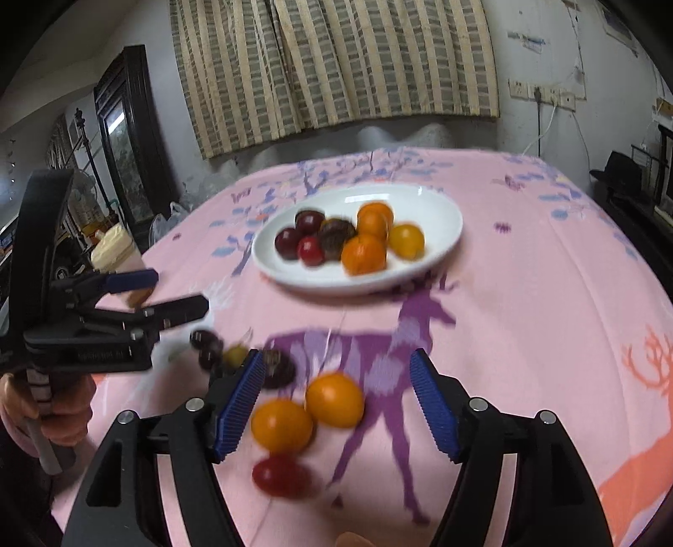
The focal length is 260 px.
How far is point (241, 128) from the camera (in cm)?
102.3
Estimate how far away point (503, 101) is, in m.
0.68
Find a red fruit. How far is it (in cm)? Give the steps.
Pixel: (309, 249)
Edges: (304, 237), (315, 266)
Size in pixels = sqrt((315 - 304)^2 + (266 - 237)^2) = 31 px
Real size ≈ 3.5 cm
Distance from the camera = focal length * real size / size in pixels = 260 * 3.5 / 31 = 29.4 cm
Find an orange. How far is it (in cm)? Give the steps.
Pixel: (363, 255)
Edges: (341, 257), (385, 251)
Size in pixels = sqrt((385 - 341)^2 + (257 - 251)^2) = 44 px
Real size ≈ 4.3 cm
Distance from the camera = focal length * real size / size in pixels = 260 * 4.3 / 44 = 25.4 cm
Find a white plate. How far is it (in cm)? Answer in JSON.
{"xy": [426, 208], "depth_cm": 33.0}
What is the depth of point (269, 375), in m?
0.18
